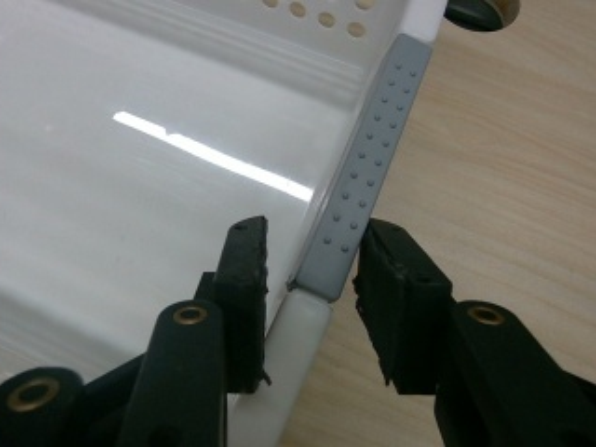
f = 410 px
Which sits further from the lens, point column 49, row 129 or the grey dotted handle strip at column 367, row 176? Point column 49, row 129
Which sits further from the lens, point column 295, row 54 or point column 313, row 406? Point column 295, row 54
Which sits further from the lens, point column 470, row 27 or point column 574, row 220? Point column 470, row 27
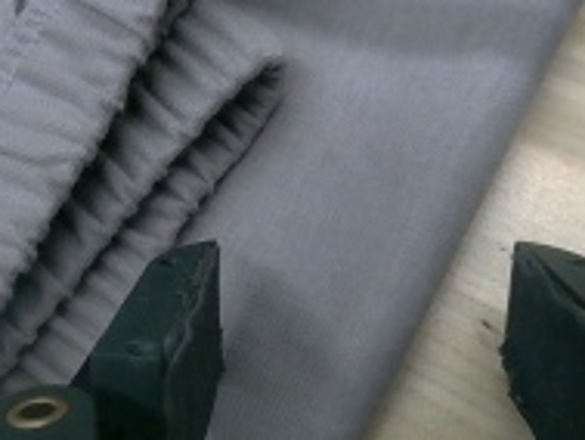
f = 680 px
Which sits further from the lens, point column 196, row 119 or point column 533, row 376? Point column 196, row 119
Which sits further from the lens, point column 481, row 165 or point column 44, row 382? Point column 481, row 165
